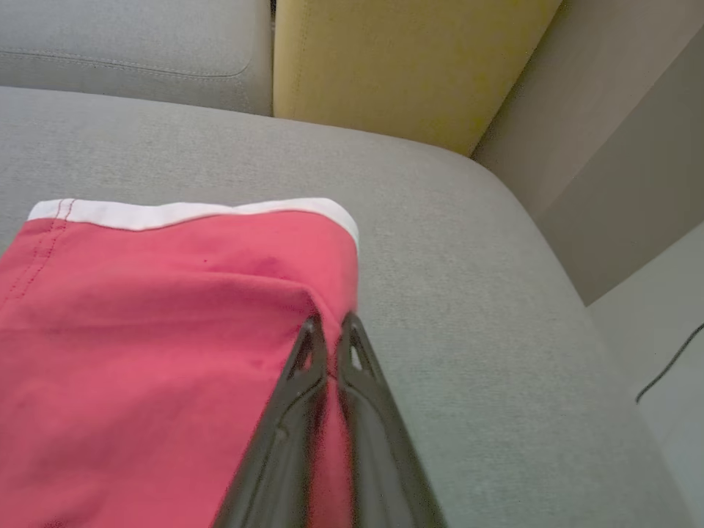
> Depth ordering question: the point at x=681, y=78 in front of the point at x=603, y=255 relative to the camera? Format: JSON
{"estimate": true}
> Tell me the distance from the viewpoint to the point at x=348, y=41. Answer in cm. Round it. Format: JSON
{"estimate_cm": 43}
> Work out how far the point at x=570, y=219 is from the camera's viewpoint. Answer in cm. Round it. Format: JSON
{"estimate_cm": 47}
> Find the distance between the point at x=347, y=117 and the camera. Answer in cm. Round it. Format: JSON
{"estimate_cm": 48}
